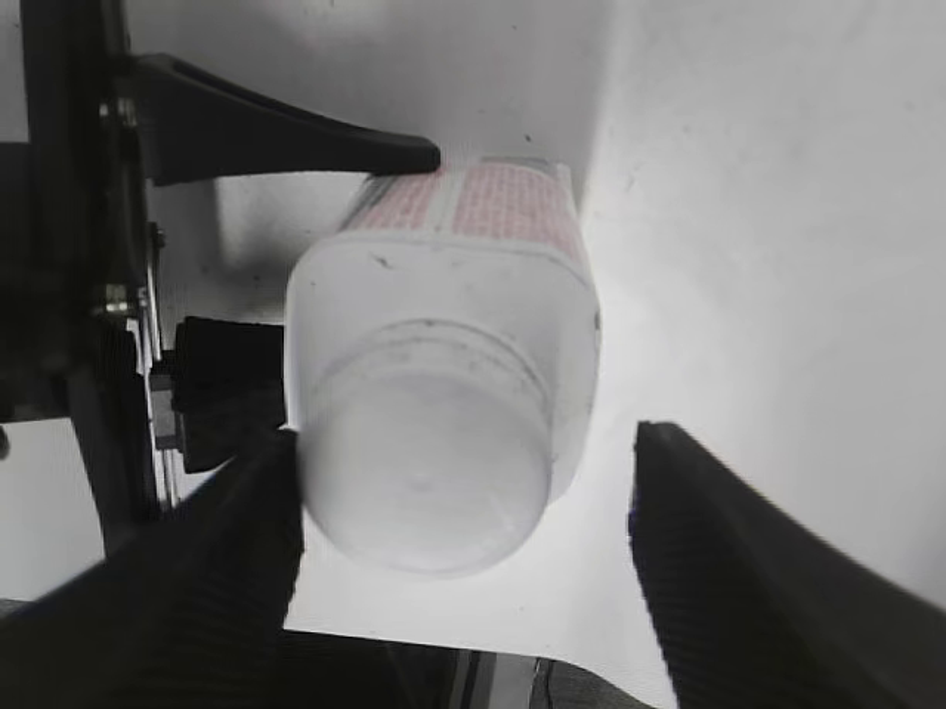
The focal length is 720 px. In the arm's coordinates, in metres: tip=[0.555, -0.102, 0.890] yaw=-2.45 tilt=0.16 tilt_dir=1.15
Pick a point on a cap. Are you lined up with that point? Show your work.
Cap: pixel (422, 473)
Spot straight below the gripper: (469, 479)
Error right in the picture: about -0.006 m
Error up in the picture: about 0.012 m
Picture right, in the arm's axes = (cos(yaw), sin(yaw)) = (cos(-2.45), sin(-2.45)) = (-0.770, -0.638)
Picture up, in the arm's axes = (-sin(yaw), cos(yaw)) = (0.638, -0.770)
Move = error right * picture right + error up * picture up = -0.006 * (-0.770, -0.638) + 0.012 * (0.638, -0.770) = (0.012, -0.005) m
Goal = tip + move = (0.555, -0.102) + (0.012, -0.005) = (0.567, -0.107) m
Distance to move = sqrt(0.012^2 + (-0.005)^2) = 0.013 m
Lined up (within 0.02 m)? 0.013 < 0.02, so yes
